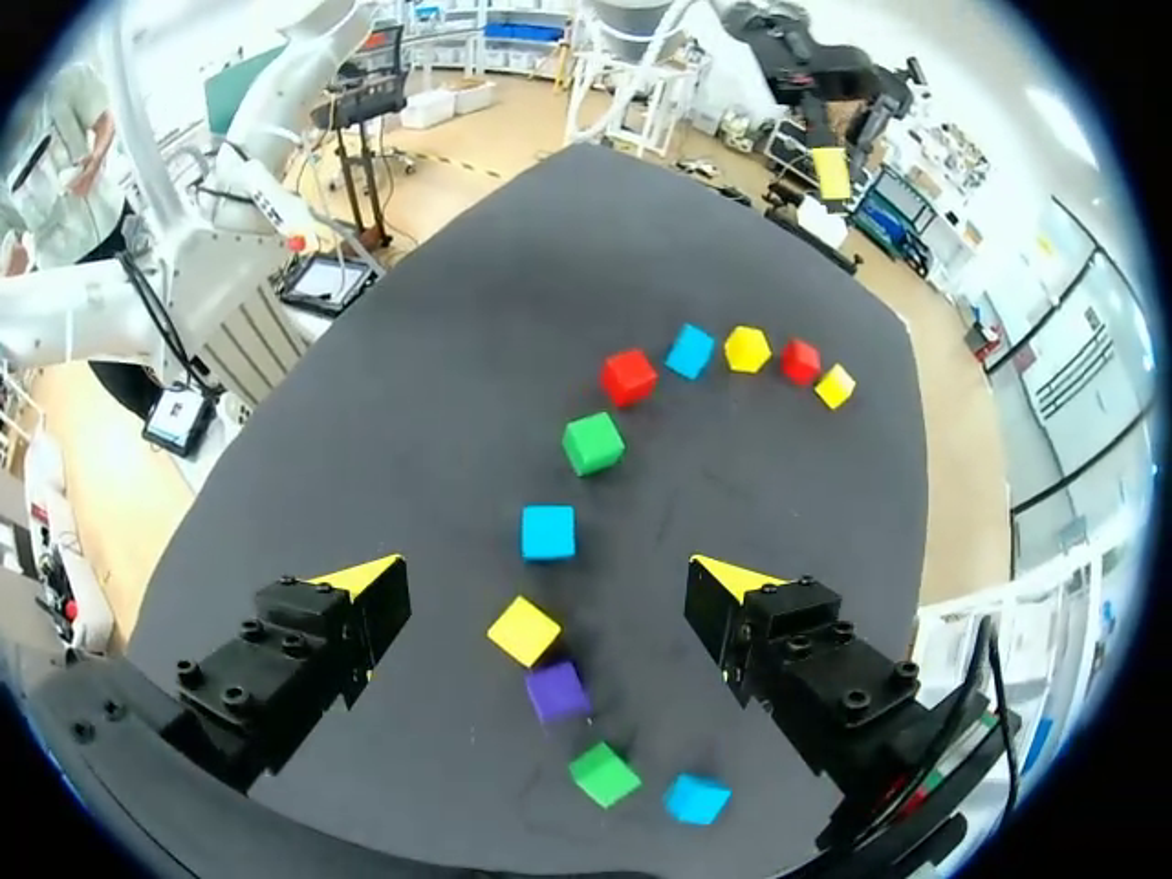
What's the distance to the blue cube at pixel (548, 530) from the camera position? The camera is 226 mm from the blue cube at pixel (548, 530).
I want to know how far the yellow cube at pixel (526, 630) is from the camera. It's about 196 mm away.
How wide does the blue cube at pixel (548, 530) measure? 33 mm
